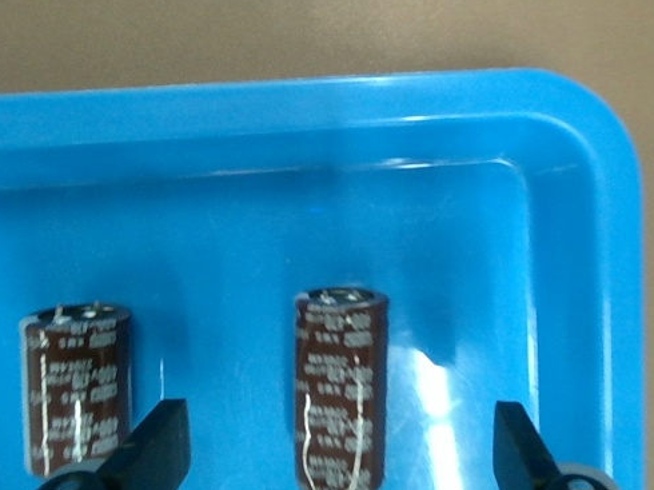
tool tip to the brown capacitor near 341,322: 4.0 cm
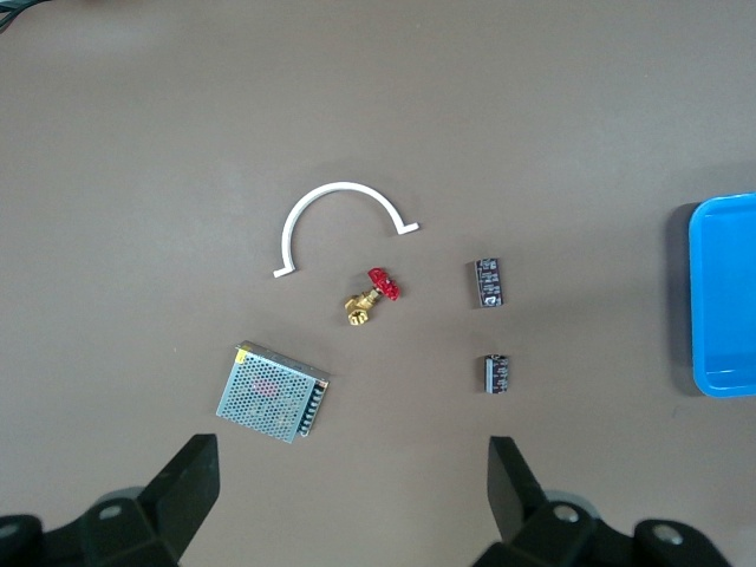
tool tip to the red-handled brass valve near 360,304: 43.5 cm
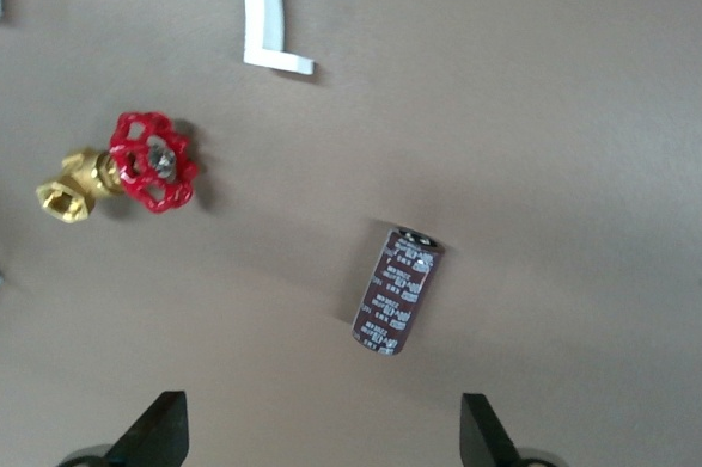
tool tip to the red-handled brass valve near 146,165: 14.1 cm
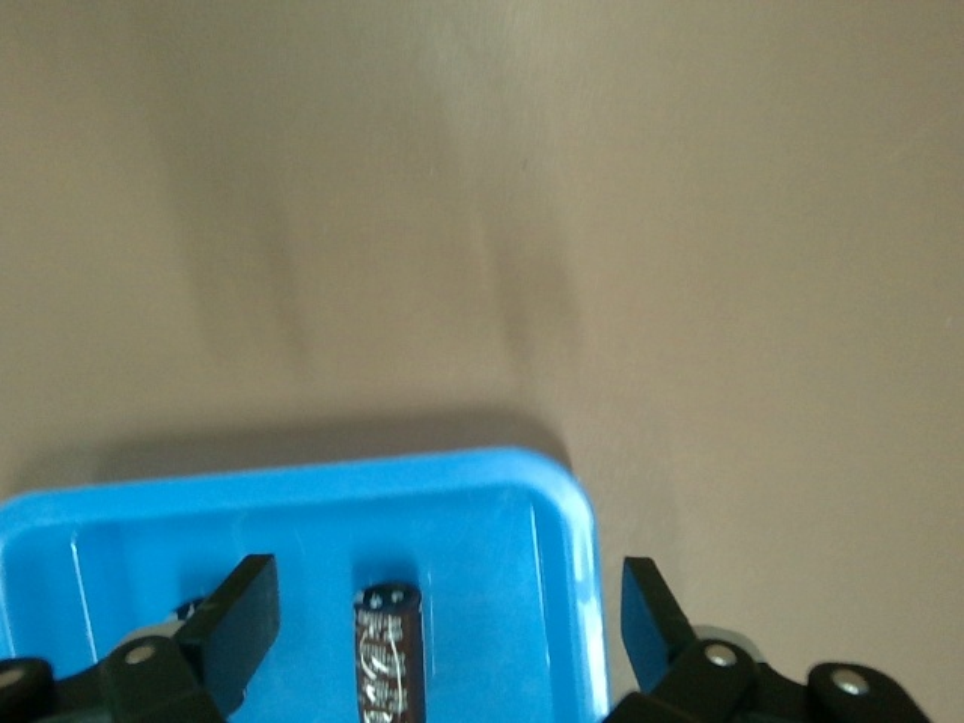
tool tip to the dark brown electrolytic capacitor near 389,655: 10.1 cm
